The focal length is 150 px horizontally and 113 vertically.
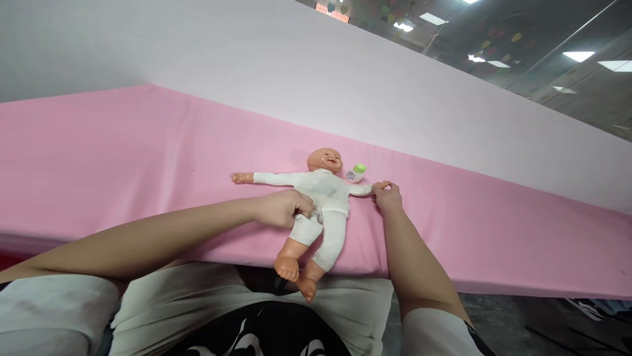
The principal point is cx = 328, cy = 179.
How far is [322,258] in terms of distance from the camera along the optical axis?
11.52 inches

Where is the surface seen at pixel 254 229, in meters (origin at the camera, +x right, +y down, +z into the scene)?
(-0.167, 0.151, 0.347)

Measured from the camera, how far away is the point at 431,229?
1.716ft

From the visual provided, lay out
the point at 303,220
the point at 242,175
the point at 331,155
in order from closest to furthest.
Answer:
the point at 303,220 → the point at 242,175 → the point at 331,155

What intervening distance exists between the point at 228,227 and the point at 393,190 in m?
0.44

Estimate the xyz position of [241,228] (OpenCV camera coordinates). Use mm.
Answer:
(-193, 147, 344)

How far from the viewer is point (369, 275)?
0.36 m

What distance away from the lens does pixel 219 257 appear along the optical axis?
308 millimetres

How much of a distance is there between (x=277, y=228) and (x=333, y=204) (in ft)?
0.49

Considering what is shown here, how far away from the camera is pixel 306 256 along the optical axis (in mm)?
344

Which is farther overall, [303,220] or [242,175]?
[242,175]

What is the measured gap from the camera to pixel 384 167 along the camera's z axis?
2.451ft

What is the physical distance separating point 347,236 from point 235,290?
37.3 centimetres

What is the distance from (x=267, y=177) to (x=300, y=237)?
24.7 cm

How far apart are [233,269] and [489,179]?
5.645 ft

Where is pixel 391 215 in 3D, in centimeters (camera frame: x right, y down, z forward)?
(17.1, 13.0, 41.2)

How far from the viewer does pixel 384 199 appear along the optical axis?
0.45 m

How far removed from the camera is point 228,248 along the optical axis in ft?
1.03

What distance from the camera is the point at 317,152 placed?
503mm

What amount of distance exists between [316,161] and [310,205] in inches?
8.79

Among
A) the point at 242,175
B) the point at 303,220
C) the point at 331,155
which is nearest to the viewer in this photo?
the point at 303,220
